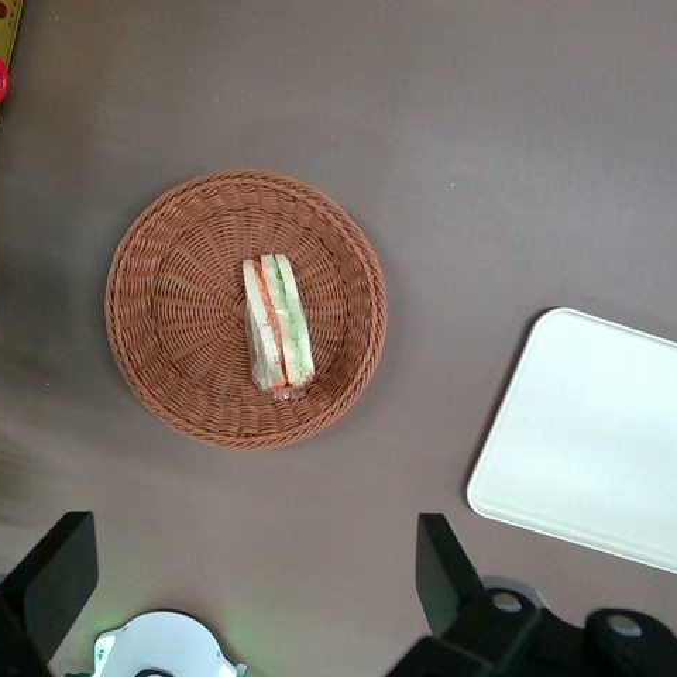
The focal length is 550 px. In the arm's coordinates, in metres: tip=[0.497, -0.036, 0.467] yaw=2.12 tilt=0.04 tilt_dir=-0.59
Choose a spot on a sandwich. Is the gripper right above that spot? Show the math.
Sandwich: pixel (277, 323)
Going straight down, the gripper lands at: (300, 330)
Gap right in the picture: about -0.023 m
Gap up in the picture: about 0.006 m
Picture right, in the arm's axes = (cos(yaw), sin(yaw)) = (cos(2.12), sin(2.12)) = (-0.522, 0.853)
Picture up, in the arm's axes = (-sin(yaw), cos(yaw)) = (-0.853, -0.522)
Move = gap right * picture right + gap up * picture up = -0.023 * (-0.522, 0.853) + 0.006 * (-0.853, -0.522) = (0.007, -0.023) m
Goal = tip + move = (0.497, -0.036) + (0.007, -0.023) = (0.504, -0.059) m
Distance to move = sqrt(0.007^2 + (-0.023)^2) = 0.024 m
Lined up (within 0.02 m)? 0.024 >= 0.02, so no
